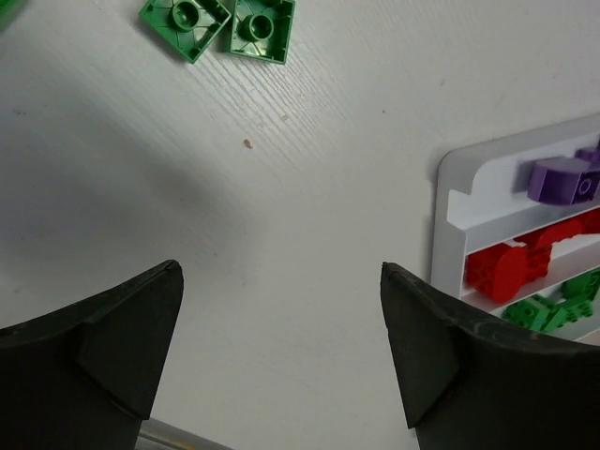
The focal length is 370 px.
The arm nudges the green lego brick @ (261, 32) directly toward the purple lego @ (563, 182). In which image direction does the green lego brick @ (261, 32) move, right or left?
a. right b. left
a. right
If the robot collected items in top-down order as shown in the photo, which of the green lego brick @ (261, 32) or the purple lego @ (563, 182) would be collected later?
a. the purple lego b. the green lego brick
a. the purple lego
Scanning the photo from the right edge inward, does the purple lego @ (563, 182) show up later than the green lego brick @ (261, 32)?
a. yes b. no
b. no
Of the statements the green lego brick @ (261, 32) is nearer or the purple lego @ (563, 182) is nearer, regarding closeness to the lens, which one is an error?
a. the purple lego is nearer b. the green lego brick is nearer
a. the purple lego is nearer
